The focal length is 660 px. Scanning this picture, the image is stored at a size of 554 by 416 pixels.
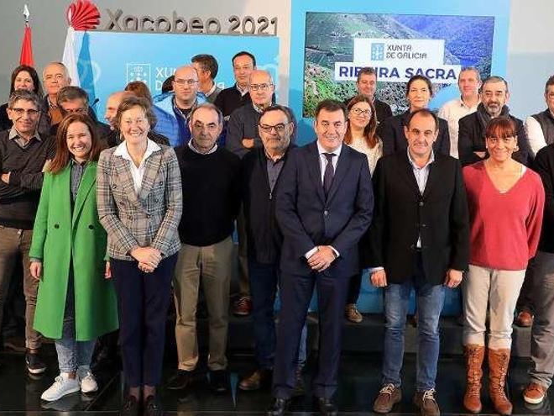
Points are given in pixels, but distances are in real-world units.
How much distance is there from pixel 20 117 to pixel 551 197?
287 centimetres

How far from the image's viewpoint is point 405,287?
3429 millimetres

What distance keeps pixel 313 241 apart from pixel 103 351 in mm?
1673

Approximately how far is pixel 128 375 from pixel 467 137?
2.53 m

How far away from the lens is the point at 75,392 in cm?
369

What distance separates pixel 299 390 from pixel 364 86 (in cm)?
221

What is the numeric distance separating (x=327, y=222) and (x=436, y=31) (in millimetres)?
3359

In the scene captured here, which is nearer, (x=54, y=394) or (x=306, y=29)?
(x=54, y=394)

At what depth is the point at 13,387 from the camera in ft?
12.4

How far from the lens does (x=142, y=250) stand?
3194 mm

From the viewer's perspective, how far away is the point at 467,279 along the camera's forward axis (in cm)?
347

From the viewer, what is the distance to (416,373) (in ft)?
11.9

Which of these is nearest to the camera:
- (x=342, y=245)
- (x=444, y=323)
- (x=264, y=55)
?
(x=342, y=245)

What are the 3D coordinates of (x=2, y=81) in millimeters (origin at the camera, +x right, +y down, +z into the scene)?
(-3130, -1443, 7508)

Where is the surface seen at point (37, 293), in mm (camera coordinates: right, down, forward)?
(-1364, 487, 3754)

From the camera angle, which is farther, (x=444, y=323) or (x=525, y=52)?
(x=525, y=52)

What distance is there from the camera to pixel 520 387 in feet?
12.8

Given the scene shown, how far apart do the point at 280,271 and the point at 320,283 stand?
0.72ft

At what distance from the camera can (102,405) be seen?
3.58 m

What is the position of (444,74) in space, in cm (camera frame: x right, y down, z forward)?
(150, -120, 591)

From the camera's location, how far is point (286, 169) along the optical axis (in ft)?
11.0

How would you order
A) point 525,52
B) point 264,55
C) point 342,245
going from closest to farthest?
1. point 342,245
2. point 264,55
3. point 525,52

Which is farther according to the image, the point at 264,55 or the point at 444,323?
the point at 264,55
